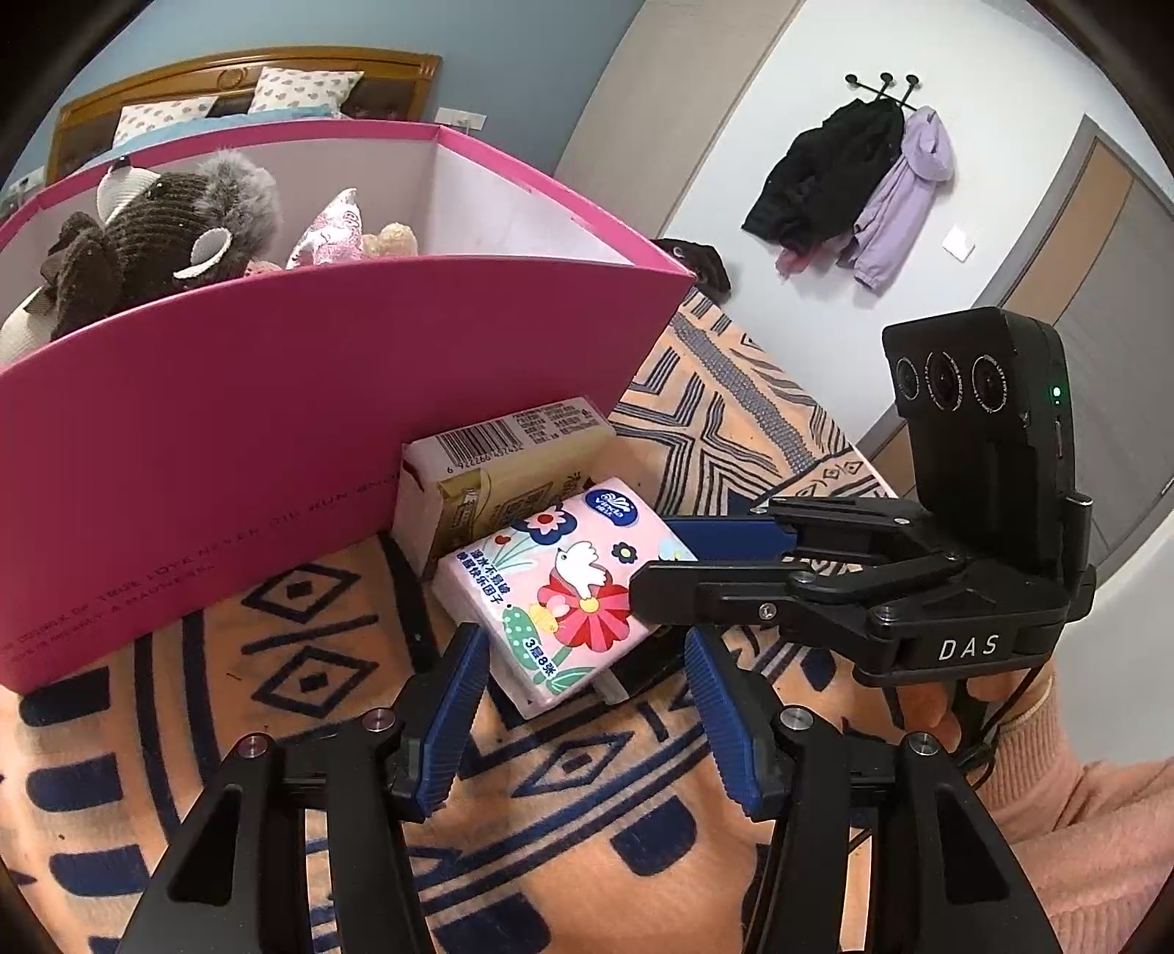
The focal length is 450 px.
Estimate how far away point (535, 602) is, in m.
0.12
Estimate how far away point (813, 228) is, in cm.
102.4
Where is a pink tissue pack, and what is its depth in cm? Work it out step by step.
Pixel: (544, 581)
Edge pixels: (523, 519), (621, 656)
Size in pixels = √((621 − 523)² + (656 − 519)²) = 168 px
True size ≈ 5.1 cm
Depth = focal length × true size ÷ size in pixels = 450 × 5.1 ÷ 168 = 13.7 cm
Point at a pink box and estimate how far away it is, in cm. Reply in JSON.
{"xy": [213, 488], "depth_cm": 8.2}
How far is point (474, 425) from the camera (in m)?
0.14
